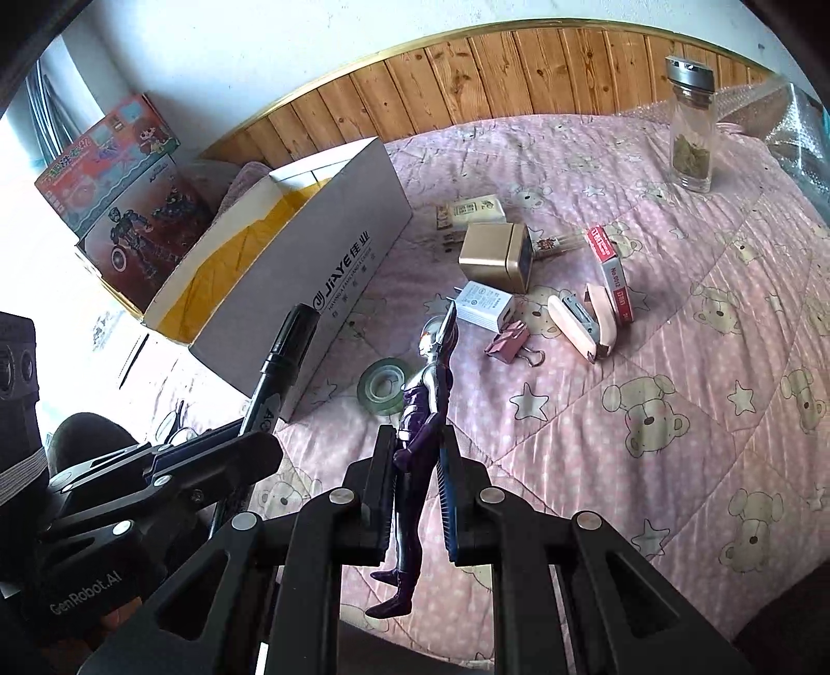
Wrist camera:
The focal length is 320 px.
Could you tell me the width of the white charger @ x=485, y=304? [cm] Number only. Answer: 4.7
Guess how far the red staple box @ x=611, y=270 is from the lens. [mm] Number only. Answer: 179
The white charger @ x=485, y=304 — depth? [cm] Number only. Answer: 24.9
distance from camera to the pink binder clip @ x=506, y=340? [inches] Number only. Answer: 9.2
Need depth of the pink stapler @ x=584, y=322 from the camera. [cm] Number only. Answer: 21.1
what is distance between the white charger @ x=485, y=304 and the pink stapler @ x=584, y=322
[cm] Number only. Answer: 8.0
